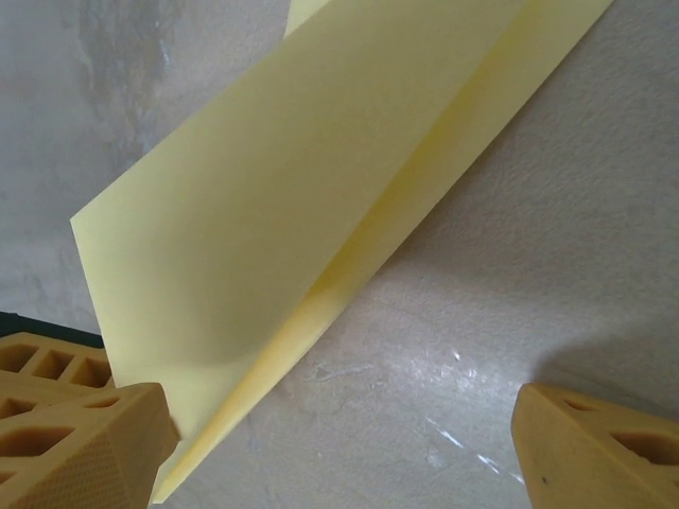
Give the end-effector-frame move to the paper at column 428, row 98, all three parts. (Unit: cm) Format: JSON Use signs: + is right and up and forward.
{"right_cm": 1.7, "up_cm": 6.3, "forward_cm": 1.9}

